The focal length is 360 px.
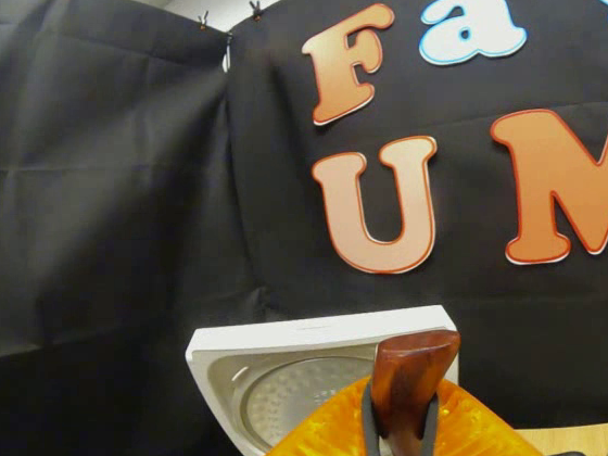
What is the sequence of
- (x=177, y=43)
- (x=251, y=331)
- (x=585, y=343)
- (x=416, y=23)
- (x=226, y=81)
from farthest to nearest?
(x=226, y=81) → (x=177, y=43) → (x=416, y=23) → (x=585, y=343) → (x=251, y=331)

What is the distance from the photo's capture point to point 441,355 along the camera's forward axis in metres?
0.096

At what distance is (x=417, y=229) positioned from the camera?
66.5 centimetres

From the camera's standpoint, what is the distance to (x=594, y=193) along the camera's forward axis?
1.419 feet

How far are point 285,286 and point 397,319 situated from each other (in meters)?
0.687

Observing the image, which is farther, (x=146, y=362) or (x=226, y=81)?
(x=226, y=81)

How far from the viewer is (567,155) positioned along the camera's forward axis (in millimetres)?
459

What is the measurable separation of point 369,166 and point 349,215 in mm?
133

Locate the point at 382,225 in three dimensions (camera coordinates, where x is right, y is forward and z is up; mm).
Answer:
(165, 721, 6)

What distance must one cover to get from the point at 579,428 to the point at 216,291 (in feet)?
2.963

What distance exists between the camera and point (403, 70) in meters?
0.665

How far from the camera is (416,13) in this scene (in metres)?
0.635

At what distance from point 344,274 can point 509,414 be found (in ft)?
1.724

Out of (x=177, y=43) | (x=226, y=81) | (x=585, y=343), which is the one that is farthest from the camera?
(x=226, y=81)

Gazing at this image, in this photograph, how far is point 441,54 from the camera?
0.606 meters

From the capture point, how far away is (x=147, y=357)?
2.271 feet

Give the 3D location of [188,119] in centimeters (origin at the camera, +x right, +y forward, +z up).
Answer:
(-34.5, 91.6, 33.5)

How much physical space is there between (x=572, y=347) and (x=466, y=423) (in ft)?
1.990

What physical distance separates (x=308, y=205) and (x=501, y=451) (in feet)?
2.643

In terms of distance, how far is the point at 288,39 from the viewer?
2.911ft

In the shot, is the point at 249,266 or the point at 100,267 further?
the point at 249,266

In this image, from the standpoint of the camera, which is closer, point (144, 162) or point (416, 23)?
point (416, 23)

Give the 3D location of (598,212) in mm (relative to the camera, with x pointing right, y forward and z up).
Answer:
(485, 430, 29)
